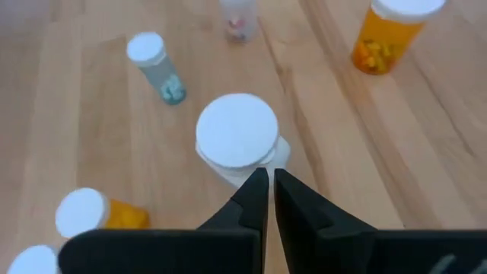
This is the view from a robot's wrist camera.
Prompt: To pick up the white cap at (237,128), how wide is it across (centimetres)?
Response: Roughly 3.8 centimetres.

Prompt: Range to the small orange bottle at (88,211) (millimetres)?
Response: The camera is 127 millimetres from the small orange bottle at (88,211).

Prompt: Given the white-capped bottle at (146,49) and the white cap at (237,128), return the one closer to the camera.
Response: The white cap, I think.

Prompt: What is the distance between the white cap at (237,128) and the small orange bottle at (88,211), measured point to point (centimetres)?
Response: The distance is about 9.0 centimetres.

